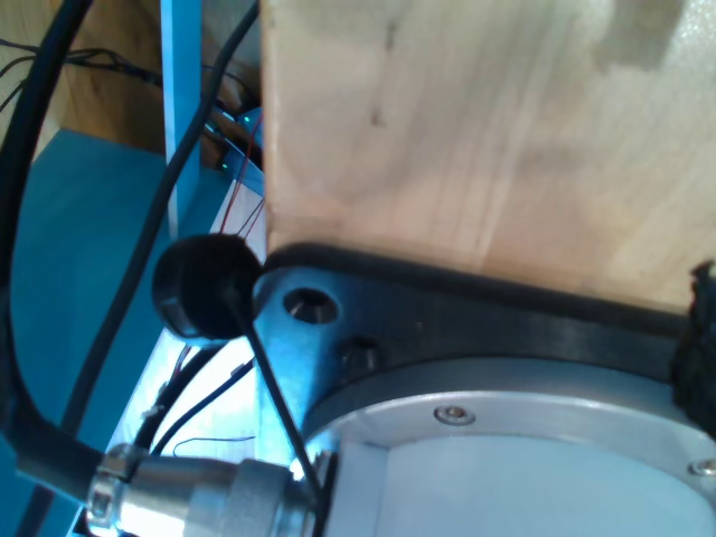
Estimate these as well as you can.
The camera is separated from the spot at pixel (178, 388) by 232 millimeters.
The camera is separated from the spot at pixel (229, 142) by 1170 millimeters.
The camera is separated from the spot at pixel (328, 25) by 102 millimeters.
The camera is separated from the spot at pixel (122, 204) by 1210 millimeters.
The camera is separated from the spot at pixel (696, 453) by 142 millimeters.
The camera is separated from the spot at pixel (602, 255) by 126 millimeters.
